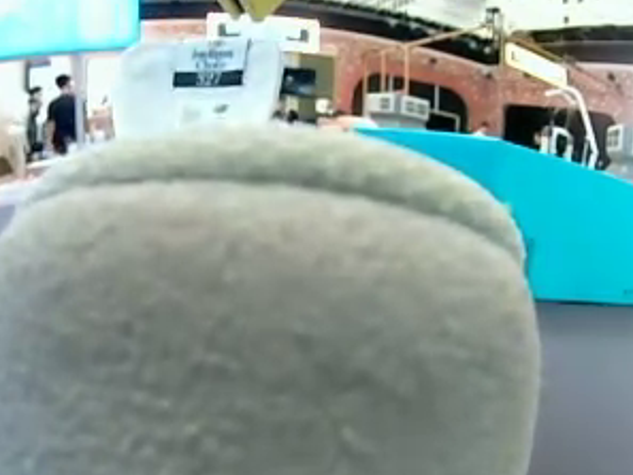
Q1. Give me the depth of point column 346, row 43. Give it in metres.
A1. It's 5.87 meters away.

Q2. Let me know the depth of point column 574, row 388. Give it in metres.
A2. The camera is 0.25 meters from point column 574, row 388.

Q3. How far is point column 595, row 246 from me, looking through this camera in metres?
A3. Its depth is about 0.41 meters.

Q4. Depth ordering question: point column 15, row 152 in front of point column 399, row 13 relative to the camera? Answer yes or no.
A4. Yes.

